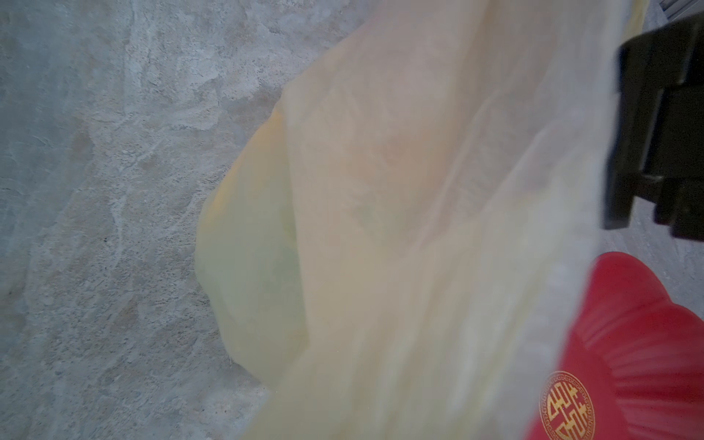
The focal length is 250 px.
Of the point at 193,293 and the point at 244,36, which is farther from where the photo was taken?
the point at 244,36

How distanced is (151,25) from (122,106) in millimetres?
82

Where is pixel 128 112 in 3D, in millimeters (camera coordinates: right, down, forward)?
(-169, -85, 194)

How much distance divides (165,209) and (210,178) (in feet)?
0.12

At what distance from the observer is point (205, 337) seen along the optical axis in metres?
0.17

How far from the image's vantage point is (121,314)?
0.16 meters

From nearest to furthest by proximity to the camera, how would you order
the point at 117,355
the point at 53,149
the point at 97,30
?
1. the point at 117,355
2. the point at 53,149
3. the point at 97,30

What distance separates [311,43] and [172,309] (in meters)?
0.26

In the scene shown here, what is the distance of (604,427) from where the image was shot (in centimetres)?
23.2

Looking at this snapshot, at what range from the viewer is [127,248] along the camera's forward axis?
0.17 metres

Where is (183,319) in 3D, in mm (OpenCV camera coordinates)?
(-108, 58, 167)

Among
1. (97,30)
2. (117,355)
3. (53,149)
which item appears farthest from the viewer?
(97,30)

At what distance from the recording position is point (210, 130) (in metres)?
0.20

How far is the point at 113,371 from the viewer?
15.1cm

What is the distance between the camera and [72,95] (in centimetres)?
18.7

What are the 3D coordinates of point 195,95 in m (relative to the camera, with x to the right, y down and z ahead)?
(-0.126, -0.106, 0.209)

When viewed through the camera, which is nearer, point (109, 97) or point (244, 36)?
point (109, 97)

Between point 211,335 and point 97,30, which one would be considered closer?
point 211,335

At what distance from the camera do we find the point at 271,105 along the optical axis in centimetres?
22.3

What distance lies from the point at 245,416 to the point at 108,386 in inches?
3.30

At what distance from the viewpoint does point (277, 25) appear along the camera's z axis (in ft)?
0.81

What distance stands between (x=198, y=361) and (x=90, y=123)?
0.18m
